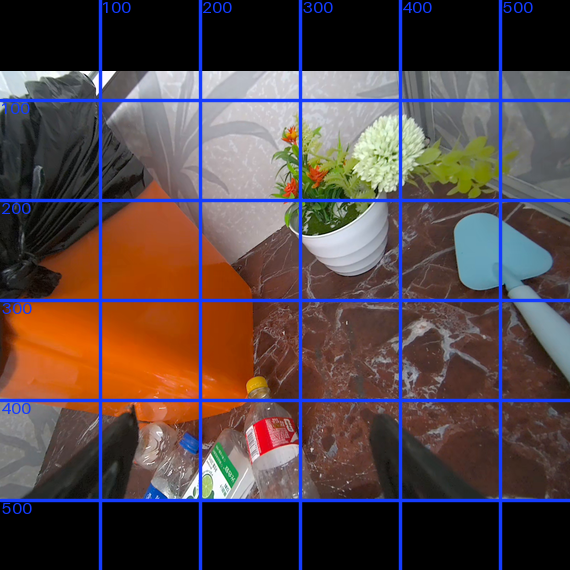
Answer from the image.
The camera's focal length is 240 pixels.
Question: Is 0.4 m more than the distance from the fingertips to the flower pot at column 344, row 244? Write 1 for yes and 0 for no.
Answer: 1

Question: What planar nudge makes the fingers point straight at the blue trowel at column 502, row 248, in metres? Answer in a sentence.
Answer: In the wrist camera view, aligning the jaws with the blue trowel at column 502, row 248 takes a move of 0.289 m right and 0.002 m up.

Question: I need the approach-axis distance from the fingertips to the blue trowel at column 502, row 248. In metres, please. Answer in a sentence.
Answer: Only counting the approach direction, the blue trowel at column 502, row 248 is forward of the fingertip plane by 0.197 m.

